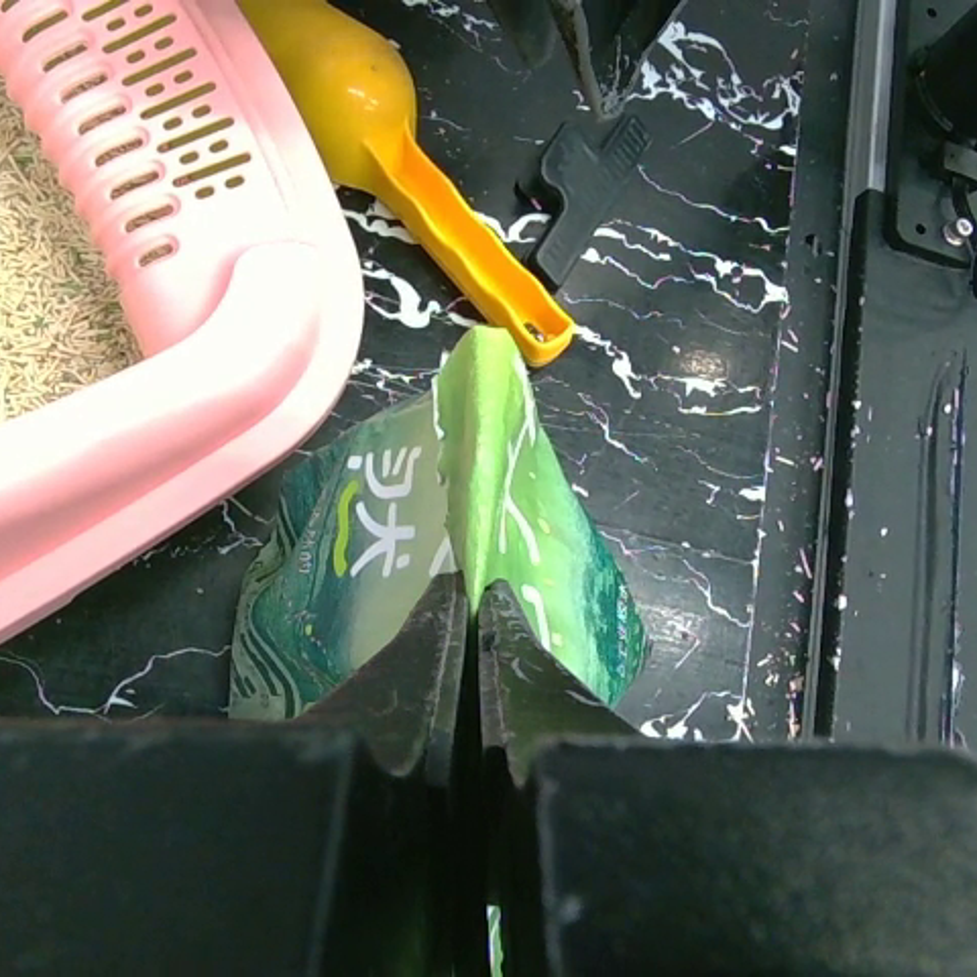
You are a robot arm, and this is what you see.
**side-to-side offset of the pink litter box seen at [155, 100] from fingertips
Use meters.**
0.101 m left

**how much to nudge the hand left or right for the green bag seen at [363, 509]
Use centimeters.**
2.6 cm left

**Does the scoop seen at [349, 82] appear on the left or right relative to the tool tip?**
left

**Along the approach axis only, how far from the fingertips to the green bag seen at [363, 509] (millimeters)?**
35 mm

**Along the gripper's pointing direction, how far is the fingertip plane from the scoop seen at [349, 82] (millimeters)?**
254 mm

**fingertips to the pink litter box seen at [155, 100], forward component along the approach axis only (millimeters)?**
171 mm

